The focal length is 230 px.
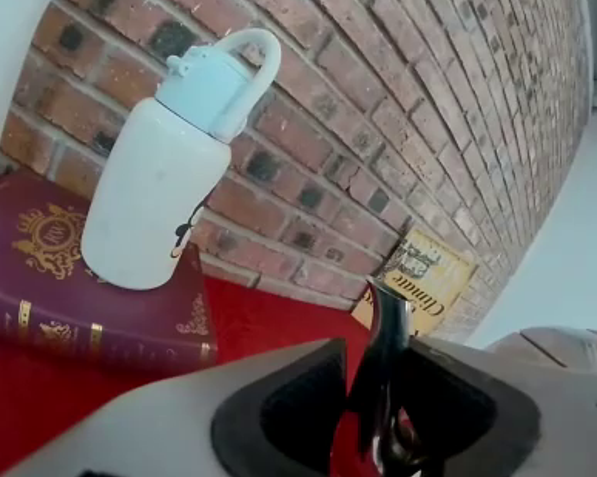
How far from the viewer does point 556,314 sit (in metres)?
0.756

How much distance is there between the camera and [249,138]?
0.278 metres

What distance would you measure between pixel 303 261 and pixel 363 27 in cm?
36.6

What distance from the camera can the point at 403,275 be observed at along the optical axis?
16.87 inches

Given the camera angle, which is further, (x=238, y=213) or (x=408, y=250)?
(x=408, y=250)

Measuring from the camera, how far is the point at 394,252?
0.466 metres

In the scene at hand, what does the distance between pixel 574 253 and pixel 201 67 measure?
1726mm

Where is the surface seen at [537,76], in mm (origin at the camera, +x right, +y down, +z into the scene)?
(689, -511, 371)

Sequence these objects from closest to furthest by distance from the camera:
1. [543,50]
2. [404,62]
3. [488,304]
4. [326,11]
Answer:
[326,11] < [404,62] < [543,50] < [488,304]

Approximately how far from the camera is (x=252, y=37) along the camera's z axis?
154 mm

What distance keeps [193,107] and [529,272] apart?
1.647m

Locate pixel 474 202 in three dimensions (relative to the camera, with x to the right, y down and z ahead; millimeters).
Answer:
(469, -96, 508)

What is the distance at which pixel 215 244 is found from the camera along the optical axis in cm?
32.7

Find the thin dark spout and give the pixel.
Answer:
(383, 345)

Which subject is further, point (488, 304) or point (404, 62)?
point (488, 304)

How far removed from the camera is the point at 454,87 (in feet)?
1.060

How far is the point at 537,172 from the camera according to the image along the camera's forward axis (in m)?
0.604

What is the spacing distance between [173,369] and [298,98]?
30.7 centimetres
